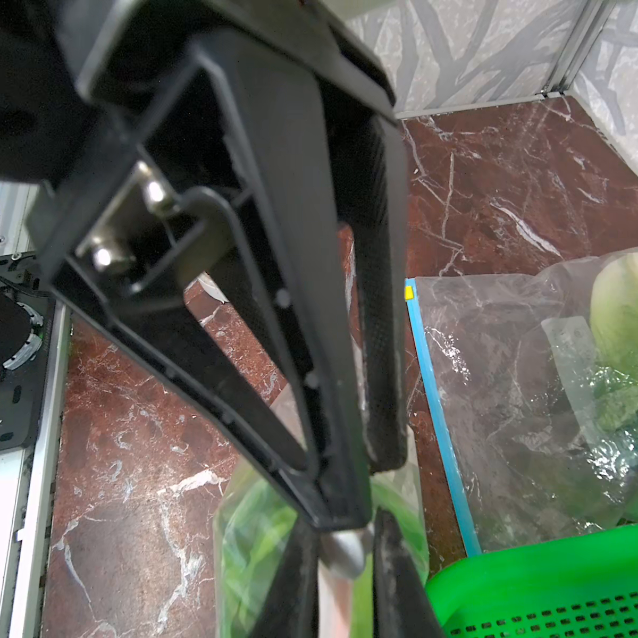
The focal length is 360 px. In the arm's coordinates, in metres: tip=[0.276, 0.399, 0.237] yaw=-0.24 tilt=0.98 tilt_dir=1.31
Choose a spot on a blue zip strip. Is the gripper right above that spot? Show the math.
Blue zip strip: at (440, 421)
Going straight down, the gripper lands at: (344, 526)
Error right in the picture ≈ 0.098 m
Error up in the picture ≈ 0.088 m
Picture right, in the arm's axes = (cos(yaw), sin(yaw)) = (cos(-0.24), sin(-0.24)) = (0.971, -0.238)
Picture up, in the arm's axes = (-sin(yaw), cos(yaw)) = (0.238, 0.971)
Move = error right × picture right + error up × picture up = 0.098 × (0.971, -0.238) + 0.088 × (0.238, 0.971) = (0.116, 0.062) m
New position = tip + move = (0.276, 0.399) + (0.116, 0.062) = (0.392, 0.461) m
Length of the move = √(0.116² + 0.062²) = 0.132 m
Lined up (within 0.02 m)? 0.132 ≥ 0.02, so no
